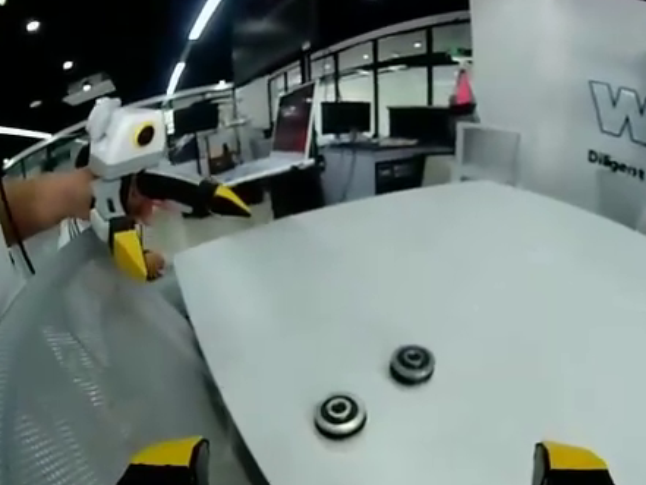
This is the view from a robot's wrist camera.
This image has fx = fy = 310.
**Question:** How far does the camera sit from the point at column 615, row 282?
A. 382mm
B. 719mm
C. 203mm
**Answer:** A

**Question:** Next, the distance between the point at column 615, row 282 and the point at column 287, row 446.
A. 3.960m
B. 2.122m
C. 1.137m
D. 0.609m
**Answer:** D

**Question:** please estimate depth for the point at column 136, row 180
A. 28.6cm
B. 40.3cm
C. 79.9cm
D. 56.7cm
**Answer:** A

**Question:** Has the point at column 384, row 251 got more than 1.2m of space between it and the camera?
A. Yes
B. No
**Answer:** B

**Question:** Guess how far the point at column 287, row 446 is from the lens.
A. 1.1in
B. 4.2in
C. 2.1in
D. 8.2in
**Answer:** D

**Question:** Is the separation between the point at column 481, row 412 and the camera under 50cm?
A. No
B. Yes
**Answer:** B

